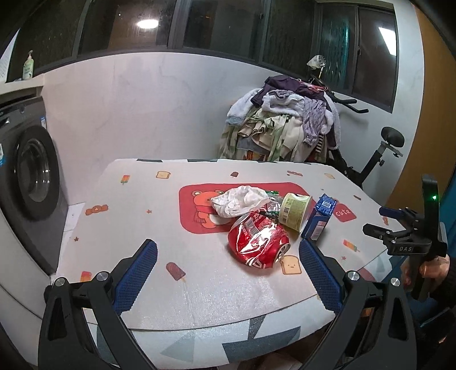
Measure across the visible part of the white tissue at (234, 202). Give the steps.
Physical size ≈ 11.6 cm
Opposite edges: (214, 209), (265, 192)
Size in pixels = √((265 − 214)² + (209 − 192)²) = 54 px
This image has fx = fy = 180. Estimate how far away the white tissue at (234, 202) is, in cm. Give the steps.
Distance = focal length × physical size / size in pixels = 180 × 11.6 / 54 = 38.7 cm
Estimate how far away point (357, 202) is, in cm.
50.1
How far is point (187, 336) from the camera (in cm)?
16.6
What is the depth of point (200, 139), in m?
1.240
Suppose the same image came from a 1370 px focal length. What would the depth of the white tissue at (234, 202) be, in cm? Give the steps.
Distance = focal length × physical size / size in pixels = 1370 × 11.6 / 54 = 294.3 cm
